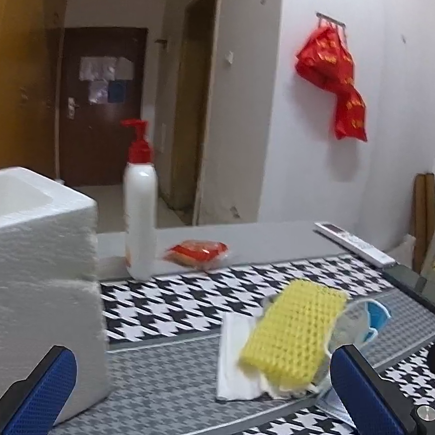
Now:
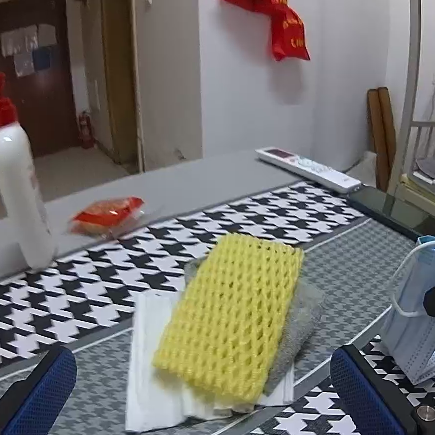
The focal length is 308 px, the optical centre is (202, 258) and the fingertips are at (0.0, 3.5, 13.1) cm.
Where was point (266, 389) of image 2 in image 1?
[314, 381]
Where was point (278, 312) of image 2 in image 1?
[327, 331]
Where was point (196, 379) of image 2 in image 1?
[271, 367]
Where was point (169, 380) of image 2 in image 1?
[248, 369]
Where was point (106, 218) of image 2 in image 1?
[199, 254]
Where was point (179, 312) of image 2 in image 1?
[260, 325]
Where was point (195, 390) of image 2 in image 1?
[267, 376]
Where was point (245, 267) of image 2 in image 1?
[307, 301]
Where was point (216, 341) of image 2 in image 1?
[286, 344]
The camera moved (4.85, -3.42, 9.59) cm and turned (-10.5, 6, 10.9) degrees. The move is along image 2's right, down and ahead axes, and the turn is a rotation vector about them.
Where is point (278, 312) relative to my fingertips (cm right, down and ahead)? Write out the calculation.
In image 1: (327, 331)
Lens distortion: too large to triangulate
Estimated depth ≈ 18.4 cm
Right of the camera ≈ 4.7 cm
Down from the camera ≈ 3.3 cm
From the fingertips = (right, down, depth) - fingertips = (4.7, 3.3, 18.4) - (0.0, 3.5, 13.1) = (4.7, -0.2, 5.3) cm
If I closed now, would that point be between the fingertips? no
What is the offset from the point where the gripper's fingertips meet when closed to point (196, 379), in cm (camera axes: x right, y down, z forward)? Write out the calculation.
In image 1: (271, 367)
Lens distortion: small
Corrected for the turn = (271, 367) rotated by (10.5, -6, -10.9) degrees = (249, 295)
Shift in y = 295 - 379 = -84 px
Pixels from centre = 295 - 258 = 37 px
Depth = (focal length · move down - pixels from centre · move ahead) / shift = (308 · (-3.42) - 37 · 9.59) / (-84) = (-1053.36 - 354.83) / (-84) = -1408.19 / (-84) = 16.8 cm
Right of the camera ≈ -0.3 cm
Down from the camera ≈ 7.0 cm
From the fingertips = (right, down, depth) - fingertips = (-0.3, 7.0, 16.8) - (0.0, 3.5, 13.1) = (-0.3, 3.5, 3.7) cm
If I closed now, would that point be between the fingertips? no
